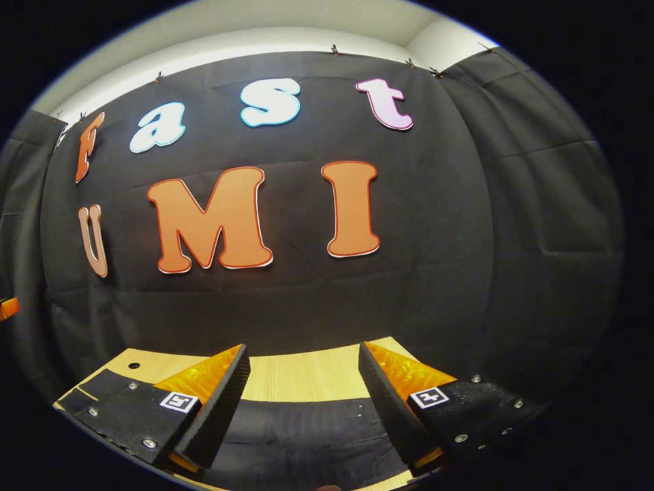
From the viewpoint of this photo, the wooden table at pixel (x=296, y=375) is 0.542 metres away.
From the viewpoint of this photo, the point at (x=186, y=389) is 0.065 metres away.
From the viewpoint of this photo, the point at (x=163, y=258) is 0.488 metres away.
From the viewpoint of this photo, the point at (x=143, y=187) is 0.443 metres away.
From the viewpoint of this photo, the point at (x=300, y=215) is 0.572 metres away.
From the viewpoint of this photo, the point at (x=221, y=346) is 0.586 metres away.
